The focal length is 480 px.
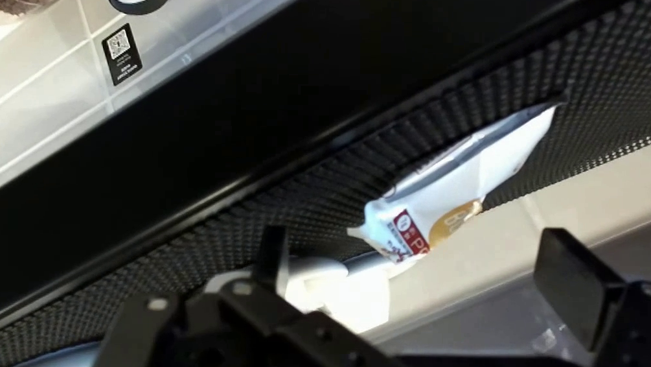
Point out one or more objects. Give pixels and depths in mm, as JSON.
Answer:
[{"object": "white square code", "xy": [118, 43], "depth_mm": 647}]

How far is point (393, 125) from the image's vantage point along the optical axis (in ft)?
0.48

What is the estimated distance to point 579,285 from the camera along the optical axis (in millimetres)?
134

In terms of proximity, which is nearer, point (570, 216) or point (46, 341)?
point (46, 341)

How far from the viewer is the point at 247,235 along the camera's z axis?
0.648 feet

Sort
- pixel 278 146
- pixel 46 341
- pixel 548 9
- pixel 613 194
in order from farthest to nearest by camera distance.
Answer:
pixel 613 194 → pixel 46 341 → pixel 278 146 → pixel 548 9

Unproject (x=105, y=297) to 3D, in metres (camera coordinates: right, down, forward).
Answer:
(-0.093, 0.049, 0.200)

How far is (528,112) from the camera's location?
0.18 meters

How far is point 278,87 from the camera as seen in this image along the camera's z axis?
14.7 cm

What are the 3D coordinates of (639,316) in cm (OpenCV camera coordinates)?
(6.6, 2.8, 9.9)

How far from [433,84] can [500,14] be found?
25 millimetres

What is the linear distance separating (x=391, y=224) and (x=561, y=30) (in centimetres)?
8.6

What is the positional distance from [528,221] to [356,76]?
1.106ft

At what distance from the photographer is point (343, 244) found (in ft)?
0.98

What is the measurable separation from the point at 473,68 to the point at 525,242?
32.9cm

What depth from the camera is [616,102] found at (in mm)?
231

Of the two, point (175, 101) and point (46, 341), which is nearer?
point (175, 101)

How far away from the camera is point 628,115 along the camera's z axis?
26.9 cm
